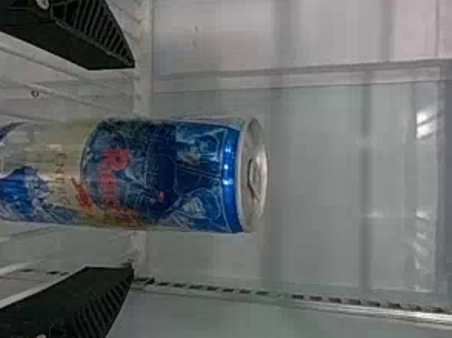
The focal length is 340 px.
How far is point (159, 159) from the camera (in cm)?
13.2
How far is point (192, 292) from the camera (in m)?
0.27
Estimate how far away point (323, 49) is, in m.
0.28
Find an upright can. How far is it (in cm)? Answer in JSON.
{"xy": [179, 175], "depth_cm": 12.9}
